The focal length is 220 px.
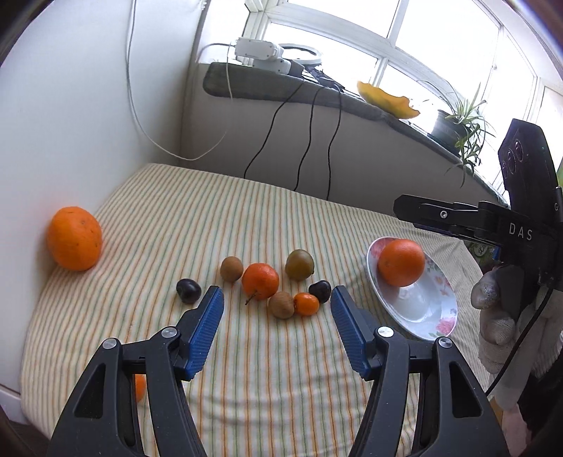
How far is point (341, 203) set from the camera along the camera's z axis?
0.594 m

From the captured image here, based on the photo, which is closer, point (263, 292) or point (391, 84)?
point (263, 292)

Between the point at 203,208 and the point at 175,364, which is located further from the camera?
the point at 203,208

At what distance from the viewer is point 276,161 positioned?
1.635ft

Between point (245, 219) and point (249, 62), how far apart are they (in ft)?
1.398

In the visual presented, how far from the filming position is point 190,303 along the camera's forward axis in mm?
187

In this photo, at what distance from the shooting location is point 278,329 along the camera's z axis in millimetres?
194

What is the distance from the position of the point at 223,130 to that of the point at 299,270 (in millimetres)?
390

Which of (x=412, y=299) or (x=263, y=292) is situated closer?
(x=263, y=292)

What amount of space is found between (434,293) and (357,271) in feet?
0.473

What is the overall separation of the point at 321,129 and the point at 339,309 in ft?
1.470

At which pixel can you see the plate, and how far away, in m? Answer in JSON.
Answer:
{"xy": [433, 316], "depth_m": 0.232}

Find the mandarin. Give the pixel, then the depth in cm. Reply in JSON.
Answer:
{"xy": [260, 281], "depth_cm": 20.2}

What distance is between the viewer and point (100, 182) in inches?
9.04

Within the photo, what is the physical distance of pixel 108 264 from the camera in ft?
0.616

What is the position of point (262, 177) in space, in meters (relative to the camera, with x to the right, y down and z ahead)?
(-0.037, -0.139, 0.529)

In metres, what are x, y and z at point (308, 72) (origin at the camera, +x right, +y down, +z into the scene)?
(0.105, -0.536, 0.572)

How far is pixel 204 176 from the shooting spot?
1.150 ft

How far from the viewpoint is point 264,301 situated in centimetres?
21.7
